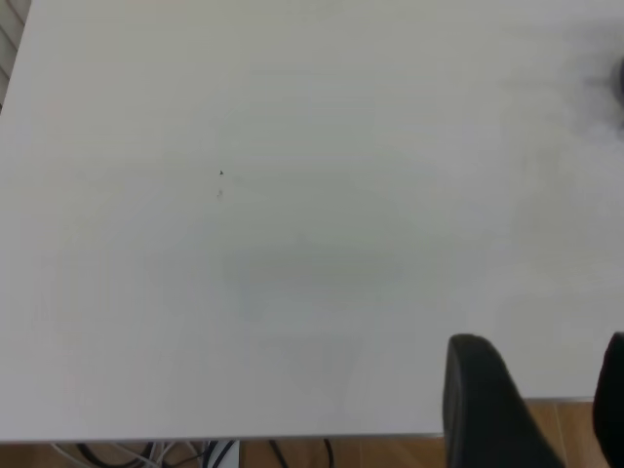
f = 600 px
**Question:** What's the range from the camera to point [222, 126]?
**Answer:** about 22.4 inches

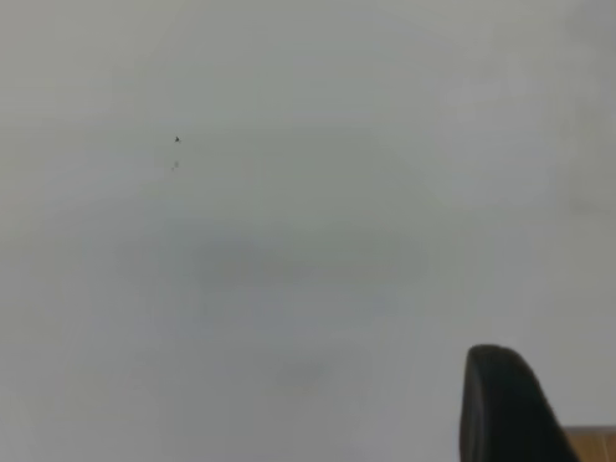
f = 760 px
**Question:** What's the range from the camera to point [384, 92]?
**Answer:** about 22.0 inches

